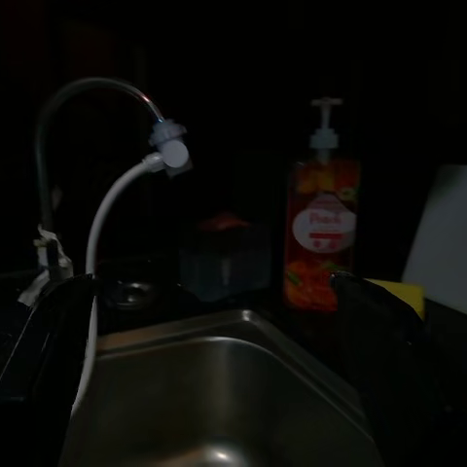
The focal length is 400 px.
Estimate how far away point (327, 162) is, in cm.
47.0
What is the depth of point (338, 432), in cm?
37.5
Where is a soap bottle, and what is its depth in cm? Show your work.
Location: (323, 187)
Edges: (314, 309), (330, 98)
Span in the image = √((330 - 314)² + (309 - 98)²) = 212 px
Physical span ≈ 26.3 cm
Distance from the camera = focal length × physical span / span in the image = 400 × 26.3 / 212 = 49.6 cm
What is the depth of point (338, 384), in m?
0.394
